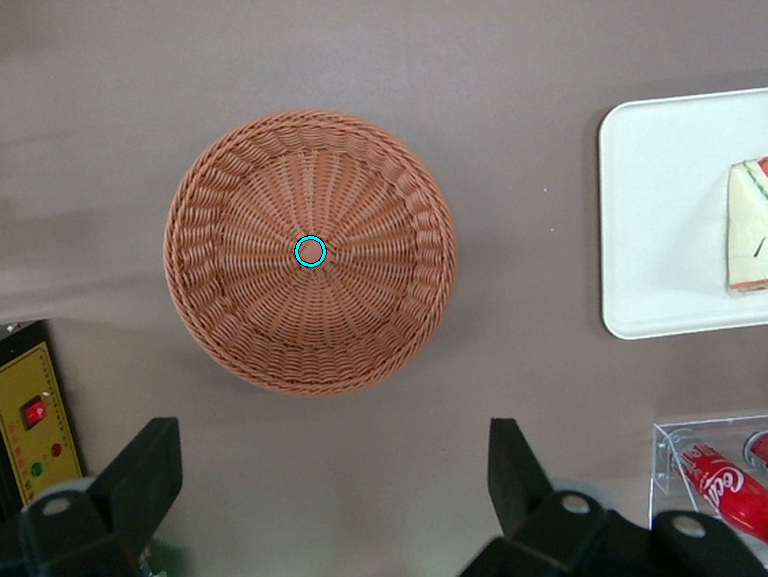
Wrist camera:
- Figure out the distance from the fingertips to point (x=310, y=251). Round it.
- ~41 centimeters
